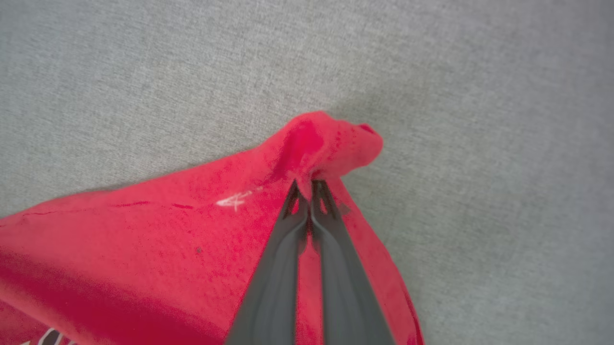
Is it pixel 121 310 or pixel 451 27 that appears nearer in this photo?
pixel 451 27

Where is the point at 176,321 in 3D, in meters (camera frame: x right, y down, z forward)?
(-0.080, 0.094, 0.143)

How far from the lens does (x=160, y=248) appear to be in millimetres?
139

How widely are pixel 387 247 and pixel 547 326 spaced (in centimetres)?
12.1

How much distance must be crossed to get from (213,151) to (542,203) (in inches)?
7.43

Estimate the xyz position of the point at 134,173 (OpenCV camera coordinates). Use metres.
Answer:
(-0.100, 0.002, 0.136)

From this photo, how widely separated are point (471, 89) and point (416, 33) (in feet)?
0.138

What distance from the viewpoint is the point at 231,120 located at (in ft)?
0.424

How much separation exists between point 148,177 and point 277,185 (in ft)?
0.255

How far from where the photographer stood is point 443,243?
0.132 m

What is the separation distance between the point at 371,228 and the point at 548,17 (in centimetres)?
15.3

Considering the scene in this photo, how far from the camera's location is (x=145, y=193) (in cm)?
13.6

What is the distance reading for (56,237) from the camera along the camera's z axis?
14.1 centimetres

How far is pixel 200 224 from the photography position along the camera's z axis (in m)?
0.136

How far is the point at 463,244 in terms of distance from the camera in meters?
0.132

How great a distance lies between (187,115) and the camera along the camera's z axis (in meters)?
0.130

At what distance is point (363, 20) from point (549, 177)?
0.444 feet

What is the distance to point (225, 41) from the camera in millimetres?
125

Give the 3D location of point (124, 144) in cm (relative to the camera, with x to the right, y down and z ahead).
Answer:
(-10.5, -1.5, 13.4)
